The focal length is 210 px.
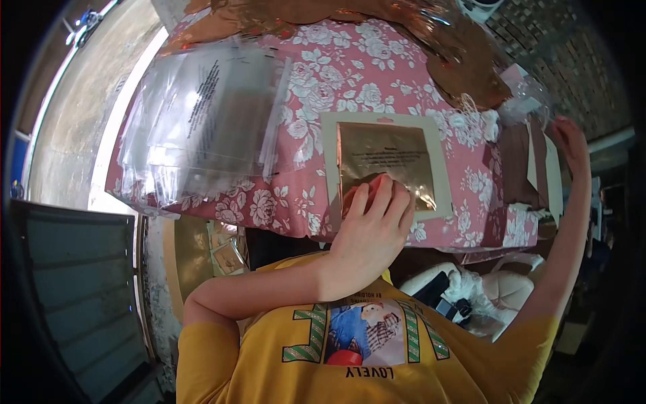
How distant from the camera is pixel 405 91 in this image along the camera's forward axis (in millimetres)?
302

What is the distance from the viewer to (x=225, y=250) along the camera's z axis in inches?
37.18

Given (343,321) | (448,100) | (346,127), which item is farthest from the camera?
(448,100)

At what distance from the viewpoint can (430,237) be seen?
0.277m

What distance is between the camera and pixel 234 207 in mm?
245

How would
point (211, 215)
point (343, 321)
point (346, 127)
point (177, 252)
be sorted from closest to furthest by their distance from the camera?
1. point (343, 321)
2. point (211, 215)
3. point (346, 127)
4. point (177, 252)

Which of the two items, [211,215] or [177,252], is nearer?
[211,215]

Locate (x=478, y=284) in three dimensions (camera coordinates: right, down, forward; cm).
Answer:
(59.6, 35.0, 58.9)

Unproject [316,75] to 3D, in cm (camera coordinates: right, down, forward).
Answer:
(-1.6, -18.5, 28.2)

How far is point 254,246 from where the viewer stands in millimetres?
1130

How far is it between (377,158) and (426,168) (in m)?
0.079

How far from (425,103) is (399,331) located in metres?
0.346

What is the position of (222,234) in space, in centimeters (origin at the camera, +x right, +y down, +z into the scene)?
(-52.2, 19.9, 93.9)

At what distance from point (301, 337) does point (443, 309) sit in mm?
651

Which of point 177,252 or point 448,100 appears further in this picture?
point 177,252

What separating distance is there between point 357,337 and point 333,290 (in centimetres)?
6.1

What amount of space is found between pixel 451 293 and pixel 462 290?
52mm

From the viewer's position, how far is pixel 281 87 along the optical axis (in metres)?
0.269

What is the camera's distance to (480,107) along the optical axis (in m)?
0.313

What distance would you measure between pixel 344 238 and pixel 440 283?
609 mm

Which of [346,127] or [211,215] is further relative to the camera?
[346,127]

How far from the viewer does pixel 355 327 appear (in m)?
0.190

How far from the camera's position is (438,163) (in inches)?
11.46
